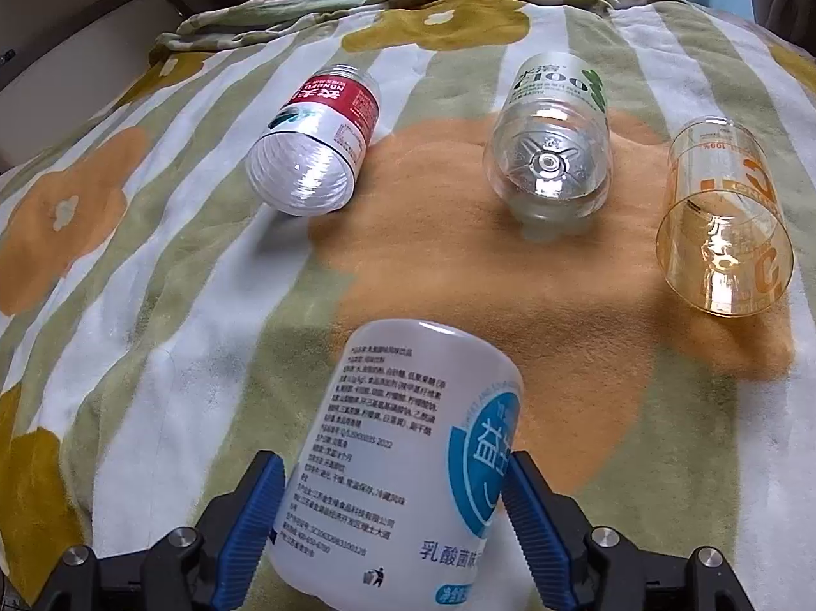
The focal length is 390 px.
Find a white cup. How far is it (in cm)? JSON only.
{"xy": [408, 472], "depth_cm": 8.5}
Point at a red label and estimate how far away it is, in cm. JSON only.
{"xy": [344, 102], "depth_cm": 20.4}
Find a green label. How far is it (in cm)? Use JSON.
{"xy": [557, 83], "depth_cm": 15.3}
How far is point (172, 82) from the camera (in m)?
0.474
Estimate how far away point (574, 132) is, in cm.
14.9
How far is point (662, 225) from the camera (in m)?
0.121
